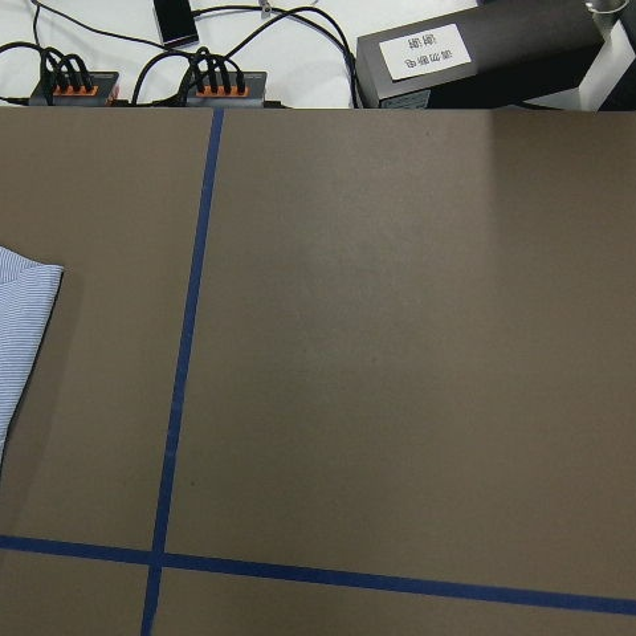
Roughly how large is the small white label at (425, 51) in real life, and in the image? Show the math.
True size: about 7.9 cm
Endpoints: (385, 63), (462, 42)
Size in pixels = sqrt((462 - 385)^2 + (63 - 42)^2) = 80 px
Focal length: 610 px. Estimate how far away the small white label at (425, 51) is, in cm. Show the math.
Depth = focal length * true size / size in pixels = 610 * 7.9 / 80 = 60.2 cm
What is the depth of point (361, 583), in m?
0.442
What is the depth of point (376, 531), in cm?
45.2
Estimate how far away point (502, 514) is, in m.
0.446
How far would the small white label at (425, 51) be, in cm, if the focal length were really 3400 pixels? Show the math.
Depth = focal length * true size / size in pixels = 3400 * 7.9 / 80 = 335.8 cm
